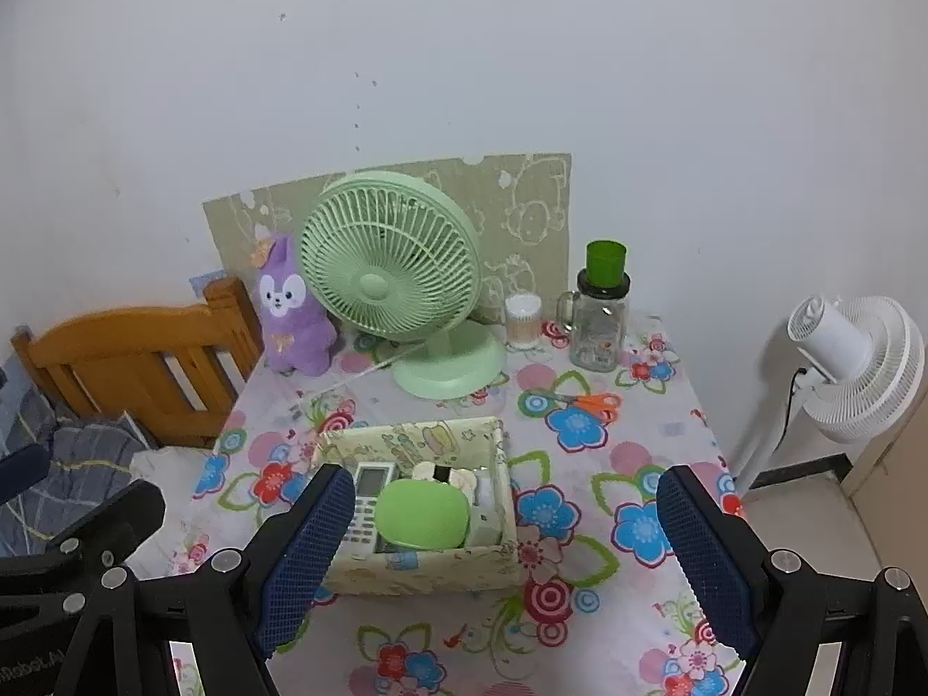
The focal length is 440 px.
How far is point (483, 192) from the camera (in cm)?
60.7
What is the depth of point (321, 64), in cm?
46.2
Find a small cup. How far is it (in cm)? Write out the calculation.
Location: (522, 321)
Opposite edges: (523, 292), (523, 347)
Apparent size = 347 − 292 = 55 px
True size ≈ 8.6 cm
Distance = focal length × true size / apparent size = 440 × 8.6 / 55 = 68.8 cm
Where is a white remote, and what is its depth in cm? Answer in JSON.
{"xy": [369, 509], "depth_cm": 40.8}
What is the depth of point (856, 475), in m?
1.059
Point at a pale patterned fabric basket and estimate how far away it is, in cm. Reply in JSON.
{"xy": [423, 573], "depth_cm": 33.9}
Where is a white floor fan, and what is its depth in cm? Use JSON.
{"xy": [855, 364], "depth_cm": 57.8}
